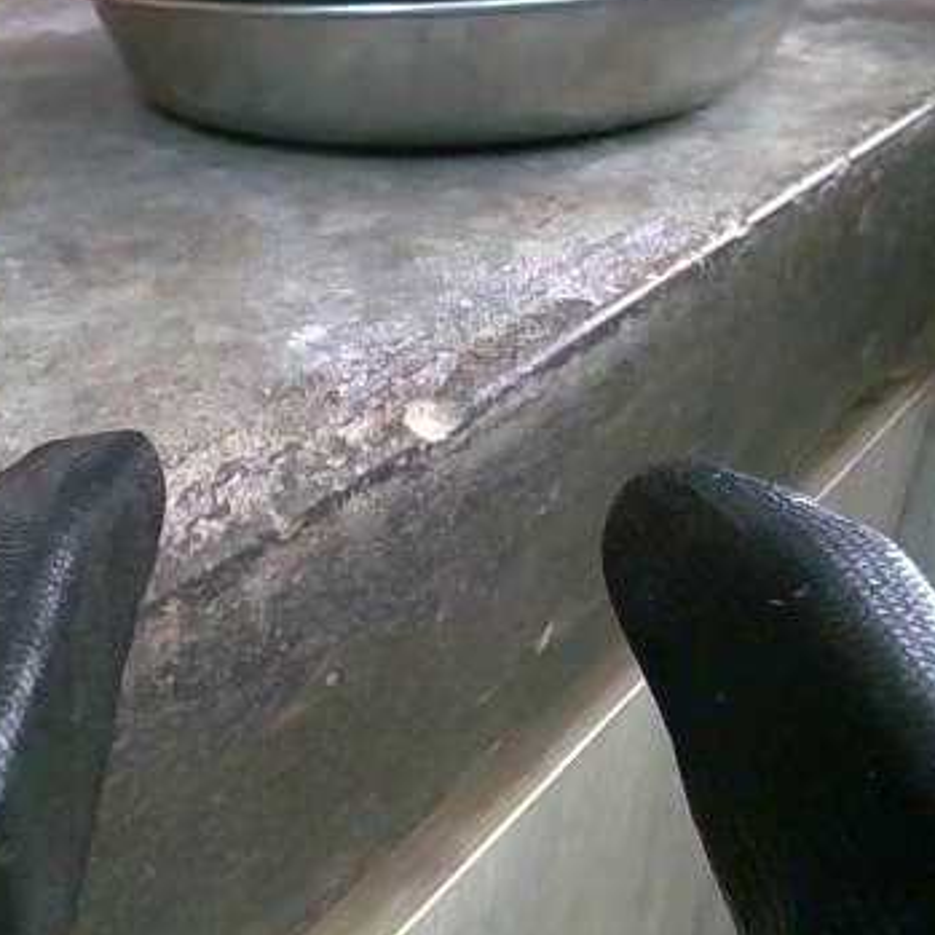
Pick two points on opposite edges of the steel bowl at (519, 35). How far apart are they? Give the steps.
Actual span ≈ 14.3 cm
Opposite edges: (125, 56), (789, 22)
Apparent span = sqrt((789 - 125)^2 + (56 - 22)^2) = 665 px
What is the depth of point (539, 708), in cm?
19.1
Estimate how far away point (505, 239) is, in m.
0.185
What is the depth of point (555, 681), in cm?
19.2
